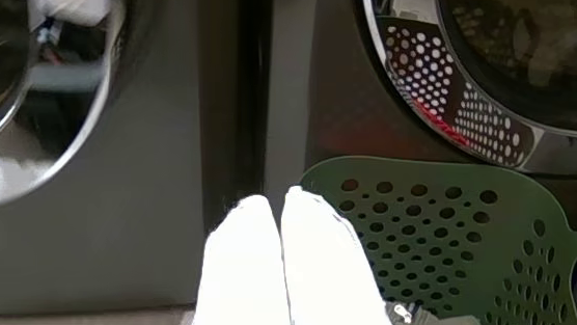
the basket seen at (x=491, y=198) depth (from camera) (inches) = 32.3
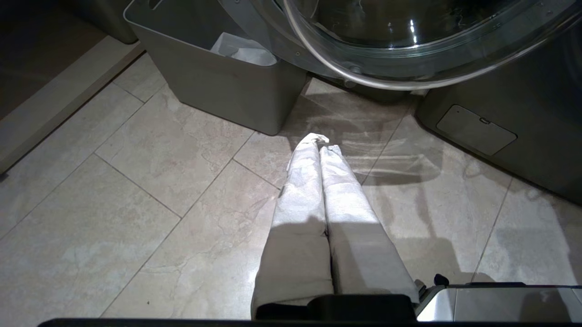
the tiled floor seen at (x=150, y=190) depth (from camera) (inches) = 31.4
